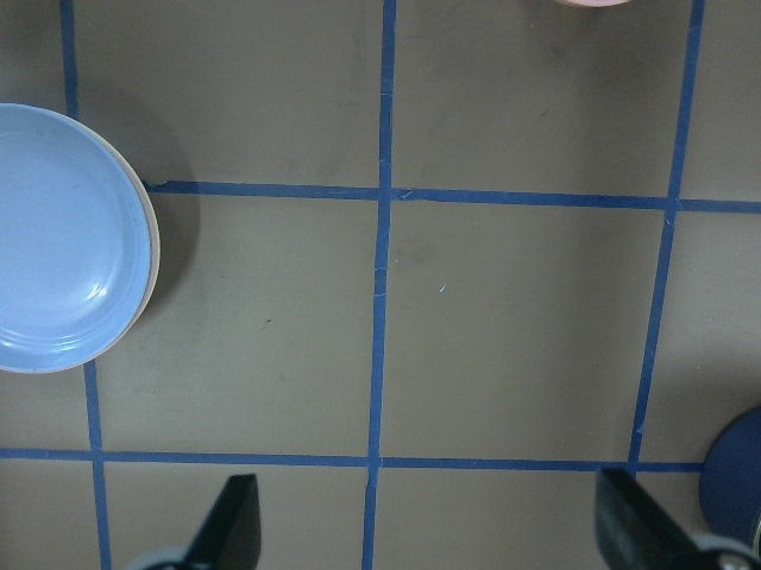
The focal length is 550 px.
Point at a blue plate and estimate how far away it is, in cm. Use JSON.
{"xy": [60, 238], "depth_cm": 44.5}
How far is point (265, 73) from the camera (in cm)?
42.8
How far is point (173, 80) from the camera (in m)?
0.427
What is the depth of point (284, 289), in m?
0.463
